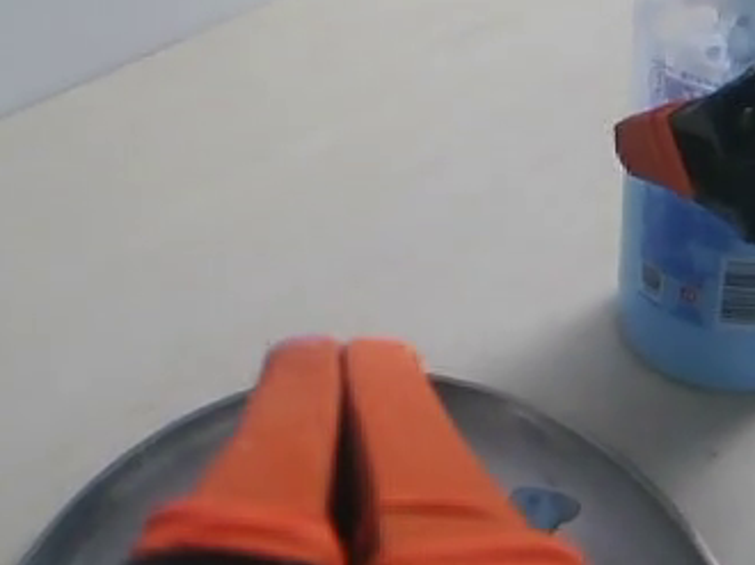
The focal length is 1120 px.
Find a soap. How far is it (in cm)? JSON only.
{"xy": [543, 506], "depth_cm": 42.7}
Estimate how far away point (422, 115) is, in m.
0.662
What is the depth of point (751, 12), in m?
0.376
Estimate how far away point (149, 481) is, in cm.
44.6
